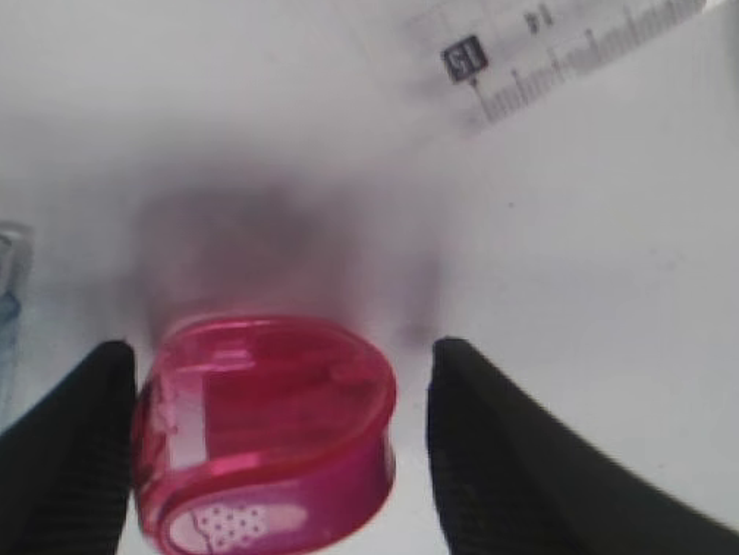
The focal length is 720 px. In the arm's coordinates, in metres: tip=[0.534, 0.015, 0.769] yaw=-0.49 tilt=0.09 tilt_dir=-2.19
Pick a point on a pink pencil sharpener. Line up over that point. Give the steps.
Pink pencil sharpener: pixel (267, 432)
Going straight down, the gripper lands at: (284, 391)
Gap right in the picture ≈ -0.003 m
Gap up in the picture ≈ 0.010 m, after correcting for the viewing angle (in raw pixels, the point is below the landing spot)
Picture right, in the arm's axes = (cos(yaw), sin(yaw)) = (cos(-0.49), sin(-0.49)) = (0.882, -0.471)
Picture up, in the arm's axes = (-sin(yaw), cos(yaw)) = (0.471, 0.882)
Move = gap right · picture right + gap up · picture up = -0.003 · (0.882, -0.471) + 0.010 · (0.471, 0.882) = (0.002, 0.010) m
New position = tip + move = (0.534, 0.015) + (0.002, 0.010) = (0.536, 0.025) m
Length of the move = √(0.002² + 0.010²) = 0.010 m
Already lined up (within 0.02 m)? 0.010 < 0.02, so yes
